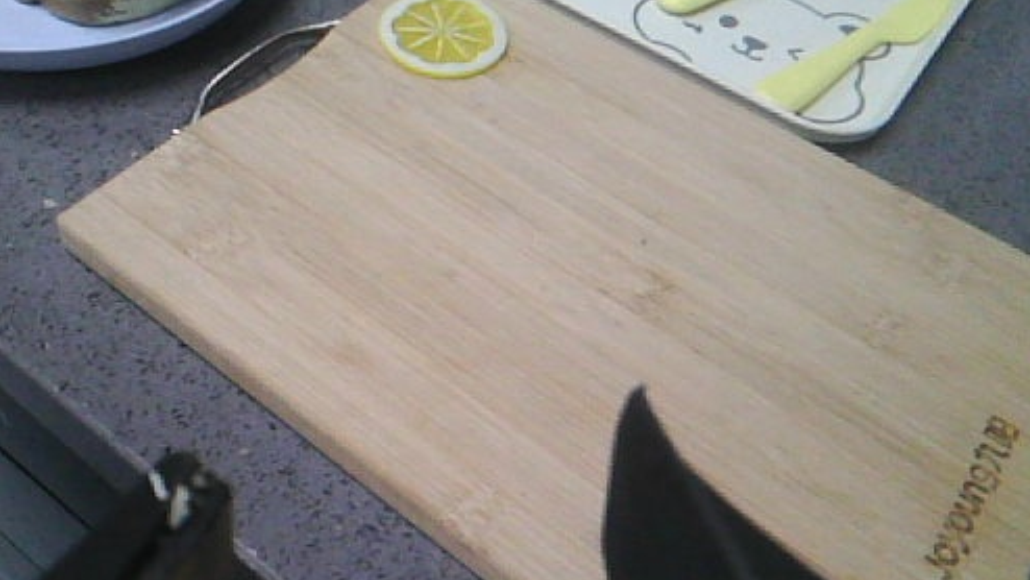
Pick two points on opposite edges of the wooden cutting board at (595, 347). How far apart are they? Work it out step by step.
Real span ≈ 32.9 cm
Edge pixels: (183, 129), (1027, 576)
Span in pixels = √((1027 − 183)² + (576 − 129)²) = 955 px
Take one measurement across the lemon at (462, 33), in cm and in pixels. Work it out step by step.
Real span ≈ 5.7 cm
Edge pixels: (380, 33), (507, 33)
Span in pixels = 507 − 380 = 127 px
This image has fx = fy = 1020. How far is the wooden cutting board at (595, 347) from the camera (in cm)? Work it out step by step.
Distance = focal length × real span ÷ span in pixels = 1020 × 32.9 ÷ 955 = 35.1 cm
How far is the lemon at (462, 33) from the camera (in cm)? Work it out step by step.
Distance = focal length × real span ÷ span in pixels = 1020 × 5.7 ÷ 127 = 45.8 cm
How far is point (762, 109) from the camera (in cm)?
45.4
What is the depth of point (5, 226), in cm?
39.6
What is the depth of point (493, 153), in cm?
41.7
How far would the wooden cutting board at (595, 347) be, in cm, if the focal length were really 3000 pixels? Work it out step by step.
Distance = focal length × real span ÷ span in pixels = 3000 × 32.9 ÷ 955 = 103.4 cm
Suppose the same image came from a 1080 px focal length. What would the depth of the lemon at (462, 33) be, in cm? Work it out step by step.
Distance = focal length × real span ÷ span in pixels = 1080 × 5.7 ÷ 127 = 48.5 cm
